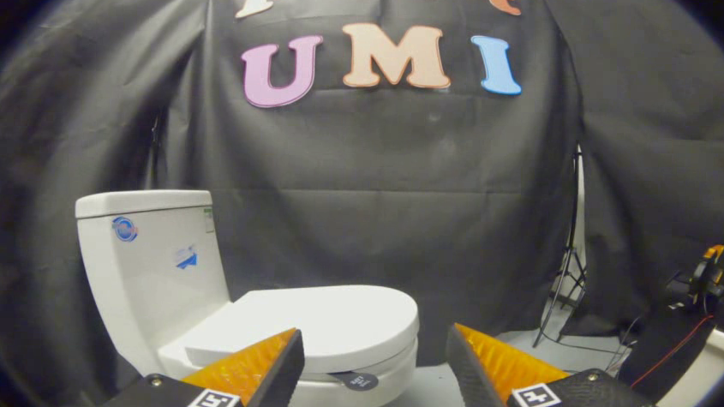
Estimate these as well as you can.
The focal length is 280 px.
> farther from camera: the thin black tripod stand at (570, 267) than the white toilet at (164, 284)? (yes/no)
yes
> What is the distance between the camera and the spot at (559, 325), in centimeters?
I'd estimate 97.8 cm.
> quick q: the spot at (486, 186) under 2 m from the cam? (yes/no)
yes
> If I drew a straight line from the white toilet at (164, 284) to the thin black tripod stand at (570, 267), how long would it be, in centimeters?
Around 139.2 cm, point to point.
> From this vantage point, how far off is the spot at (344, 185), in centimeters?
That's 87.5 cm.
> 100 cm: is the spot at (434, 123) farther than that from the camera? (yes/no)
no
